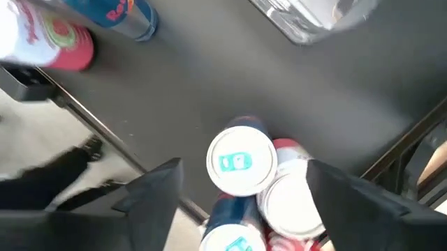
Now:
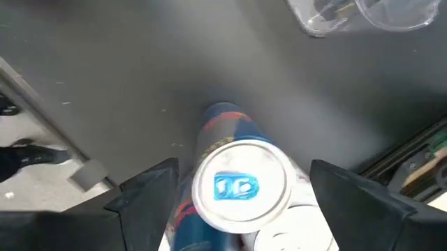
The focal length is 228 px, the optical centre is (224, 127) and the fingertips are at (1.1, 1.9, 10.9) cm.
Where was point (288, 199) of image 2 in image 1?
[274, 166]
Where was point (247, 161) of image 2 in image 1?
[240, 142]
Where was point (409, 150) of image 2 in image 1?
[428, 124]
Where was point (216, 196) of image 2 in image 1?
[223, 169]
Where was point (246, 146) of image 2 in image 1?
[237, 132]
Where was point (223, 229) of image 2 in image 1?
[232, 193]
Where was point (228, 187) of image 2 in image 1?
[230, 162]
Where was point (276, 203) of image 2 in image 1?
[269, 171]
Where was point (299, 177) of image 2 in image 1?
[301, 157]
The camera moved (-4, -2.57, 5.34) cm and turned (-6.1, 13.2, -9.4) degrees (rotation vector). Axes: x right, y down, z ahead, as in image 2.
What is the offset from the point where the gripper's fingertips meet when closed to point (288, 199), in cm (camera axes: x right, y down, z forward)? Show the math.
In image 1: (274, 166)
Lens distortion: small
Without the rotation = (274, 166) rotated by (6.1, -13.2, 9.4) degrees = (216, 144)
Parallax in x = 216 − 288 = -72 px
Pixels from centre = 216 − 224 = -8 px
Depth = (focal length × move right − pixels from centre × move ahead) ÷ parallax = (228 × (-4) − (-8) × 5.34) ÷ (-72) = (-912 − (-42.72)) ÷ (-72) = -869.28 ÷ (-72) = 12.1 cm
Right of the camera = (x − centre x) × depth ÷ focal length = (288 − 224) × 12.1 ÷ 228 = 3.4 cm
Down from the camera = (y − centre y) × depth ÷ focal length = (199 − 127) × 12.1 ÷ 228 = 3.8 cm
From the fingertips = (right, down, depth) − fingertips = (3.4, 3.8, 12.1) − (1.1, 1.9, 10.9) = (2.3, 1.9, 1.2) cm
Is that point where the fingertips would close? no
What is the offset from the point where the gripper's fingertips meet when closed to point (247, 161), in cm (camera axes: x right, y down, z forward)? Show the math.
In image 1: (240, 142)
Lens distortion: small
Without the rotation = (240, 142) rotated by (6.1, -13.2, 9.4) degrees = (187, 116)
Parallax in x = 187 − 247 = -60 px
Pixels from centre = 187 − 224 = -37 px
Depth = (focal length × move right − pixels from centre × move ahead) ÷ parallax = (228 × (-4) − (-37) × 5.34) ÷ (-60) = (-912 − (-197.58)) ÷ (-60) = -714.42 ÷ (-60) = 11.9 cm
Right of the camera = (x − centre x) × depth ÷ focal length = (247 − 224) × 11.9 ÷ 228 = 1.2 cm
Down from the camera = (y − centre y) × depth ÷ focal length = (161 − 127) × 11.9 ÷ 228 = 1.8 cm
From the fingertips = (right, down, depth) − fingertips = (1.2, 1.8, 11.9) − (1.1, 1.9, 10.9) = (0.1, -0.1, 1.0) cm
Is that point where the fingertips would close? maybe
